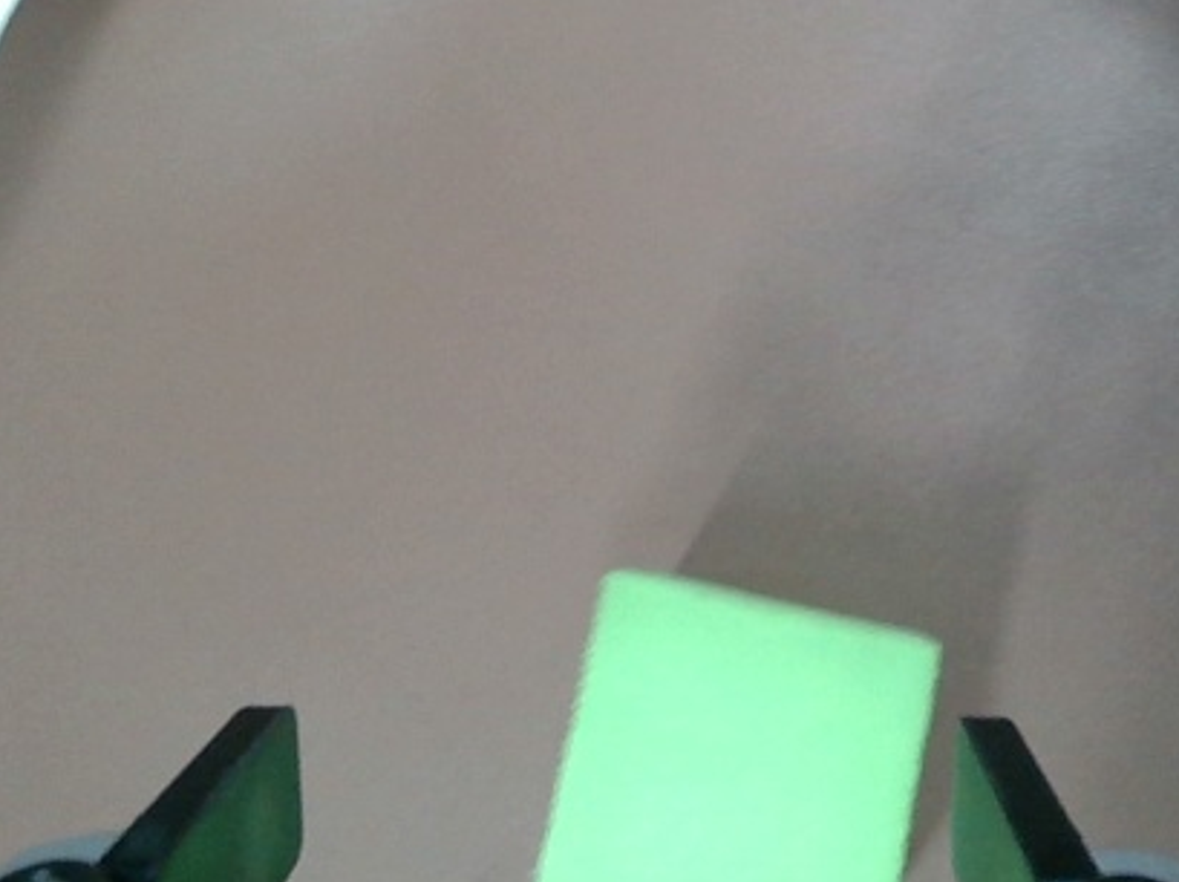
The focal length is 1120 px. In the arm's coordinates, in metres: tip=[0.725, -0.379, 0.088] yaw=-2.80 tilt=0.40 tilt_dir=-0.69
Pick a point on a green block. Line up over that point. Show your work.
Green block: pixel (745, 779)
Going straight down, the gripper lands at: (676, 755)
Gap right in the image ≈ 0.012 m
Gap up in the image ≈ -0.004 m
Image right, in the arm's axes = (cos(yaw), sin(yaw)) = (cos(-2.80), sin(-2.80)) = (-0.942, -0.335)
Image up, in the arm's axes = (-sin(yaw), cos(yaw)) = (0.335, -0.942)
Move = gap right × image right + gap up × image up = 0.012 × (-0.942, -0.335) + (-0.004) × (0.335, -0.942) = (-0.013, 0.000) m
Goal = tip + move = (0.725, -0.379) + (-0.013, 0.000) = (0.712, -0.379) m
Length of the move = √((-0.013)² + 0.000²) = 0.013 m
Lined up to begin with (within 0.02 m)? 0.013 < 0.02, so yes
